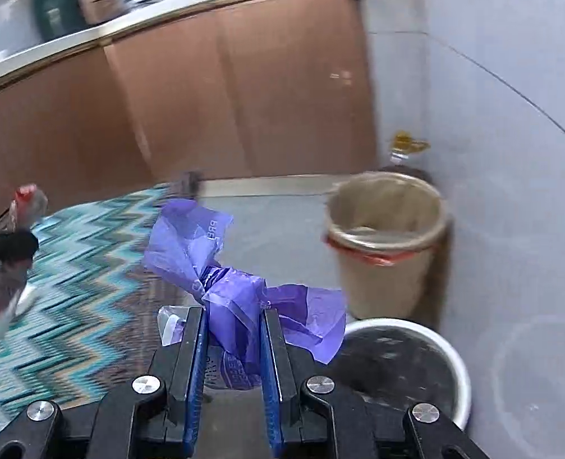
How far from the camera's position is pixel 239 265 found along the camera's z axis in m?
1.040

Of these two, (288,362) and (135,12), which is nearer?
(288,362)

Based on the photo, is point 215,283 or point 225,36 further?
point 225,36

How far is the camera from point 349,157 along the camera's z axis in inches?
45.78

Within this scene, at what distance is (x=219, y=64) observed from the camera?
1.035 metres

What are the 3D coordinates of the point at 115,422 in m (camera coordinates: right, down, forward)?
(-0.033, 0.041, 0.058)

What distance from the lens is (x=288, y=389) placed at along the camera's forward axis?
0.257ft

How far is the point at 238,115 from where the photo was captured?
44.95 inches

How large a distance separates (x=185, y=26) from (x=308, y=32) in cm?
40.4

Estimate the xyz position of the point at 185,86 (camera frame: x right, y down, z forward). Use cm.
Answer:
(-32.5, -50.3, 110.1)

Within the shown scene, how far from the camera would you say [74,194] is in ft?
3.127

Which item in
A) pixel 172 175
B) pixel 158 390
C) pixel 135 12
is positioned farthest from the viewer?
pixel 172 175

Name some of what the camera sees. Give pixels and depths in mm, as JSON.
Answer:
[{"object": "white bin", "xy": [458, 366], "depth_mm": 400}]

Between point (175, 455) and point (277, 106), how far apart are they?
1.131m

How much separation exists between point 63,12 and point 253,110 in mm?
896

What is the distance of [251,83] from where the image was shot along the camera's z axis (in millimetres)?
1060

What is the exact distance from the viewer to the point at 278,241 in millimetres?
1106

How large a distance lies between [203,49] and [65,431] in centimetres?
116.3
